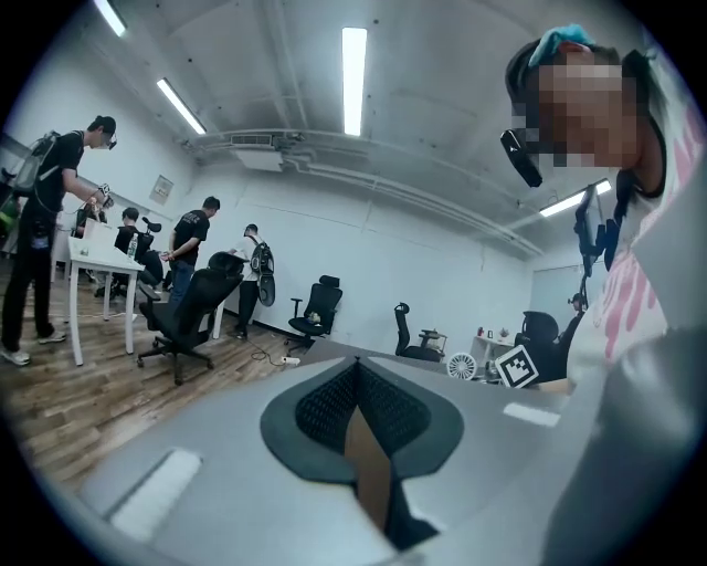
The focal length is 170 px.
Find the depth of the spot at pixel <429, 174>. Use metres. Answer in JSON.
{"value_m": 2.74}
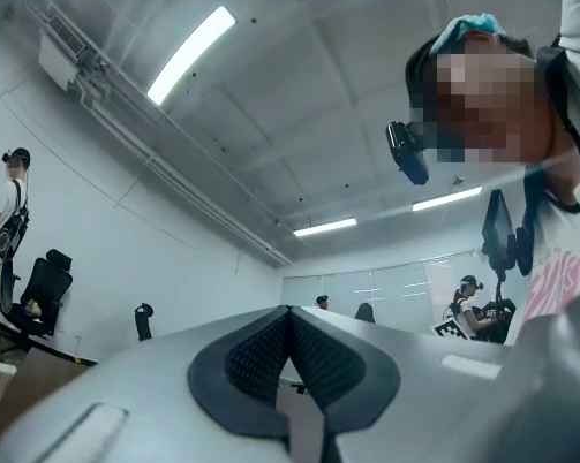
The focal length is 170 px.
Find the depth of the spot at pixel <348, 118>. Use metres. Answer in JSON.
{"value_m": 2.24}
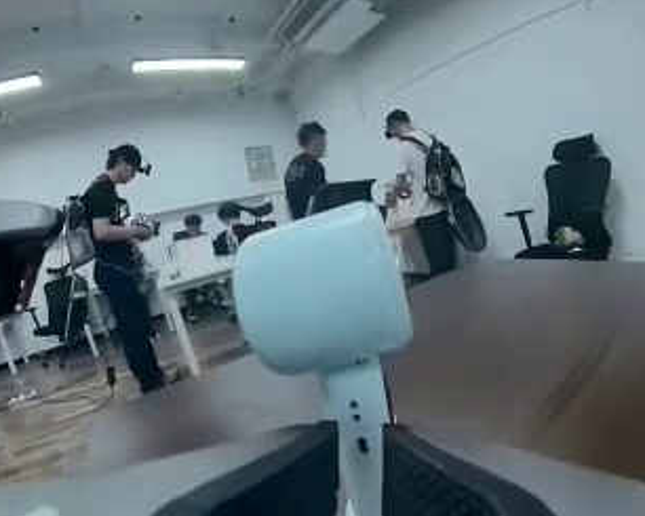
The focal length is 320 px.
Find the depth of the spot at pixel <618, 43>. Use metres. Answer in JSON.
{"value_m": 1.30}
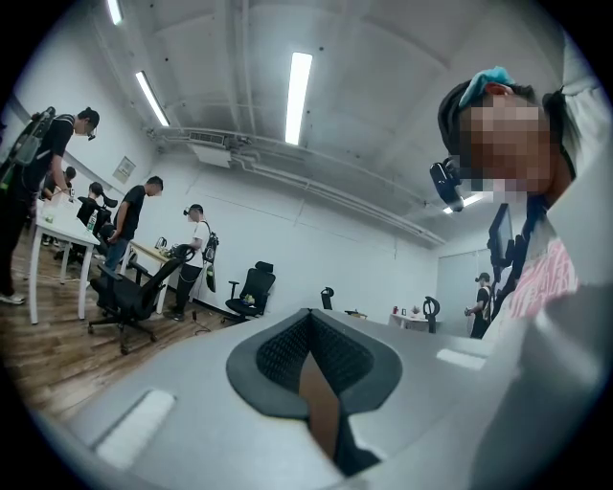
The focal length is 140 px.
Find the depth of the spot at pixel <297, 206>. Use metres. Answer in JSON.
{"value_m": 3.01}
